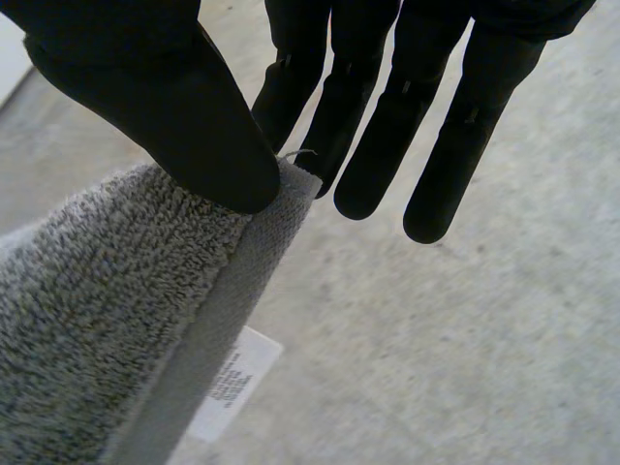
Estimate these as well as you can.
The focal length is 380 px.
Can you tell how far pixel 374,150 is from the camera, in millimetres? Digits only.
150

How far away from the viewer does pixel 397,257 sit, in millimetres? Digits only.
613

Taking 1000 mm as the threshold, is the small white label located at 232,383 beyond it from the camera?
Nope.

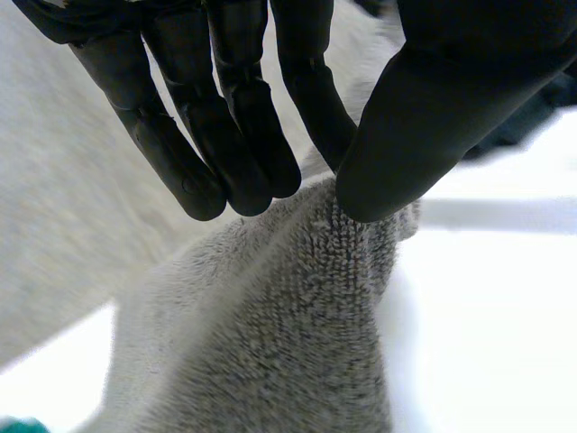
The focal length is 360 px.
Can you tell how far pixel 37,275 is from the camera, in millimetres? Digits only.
611

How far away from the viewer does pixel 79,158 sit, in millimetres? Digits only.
632

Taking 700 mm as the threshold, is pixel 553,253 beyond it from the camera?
Nope.

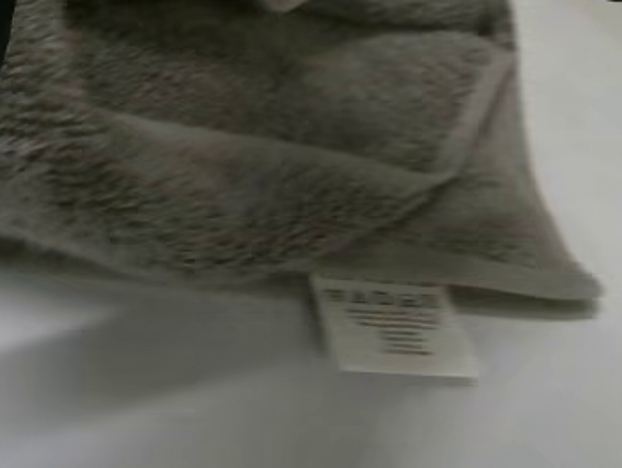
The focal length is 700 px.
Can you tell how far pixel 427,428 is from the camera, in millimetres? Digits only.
225

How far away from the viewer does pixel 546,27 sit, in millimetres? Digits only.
452

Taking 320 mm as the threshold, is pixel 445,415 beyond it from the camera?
Nope.

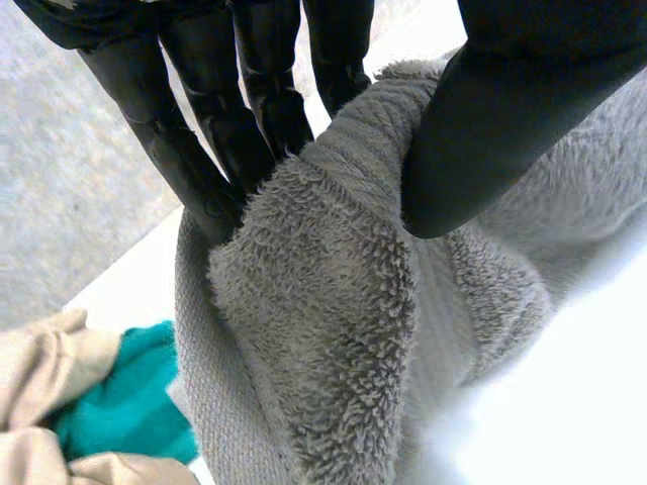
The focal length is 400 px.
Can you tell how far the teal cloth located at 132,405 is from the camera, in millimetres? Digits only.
326

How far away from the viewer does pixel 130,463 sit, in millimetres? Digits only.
238

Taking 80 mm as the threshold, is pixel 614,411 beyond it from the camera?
Yep.

